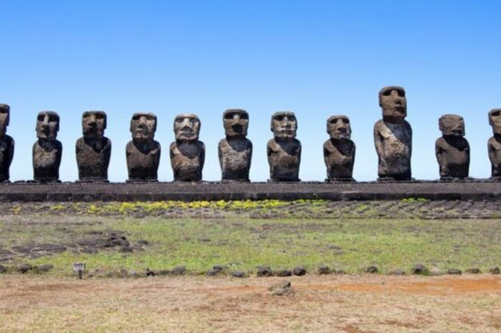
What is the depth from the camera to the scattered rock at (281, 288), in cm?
750.4
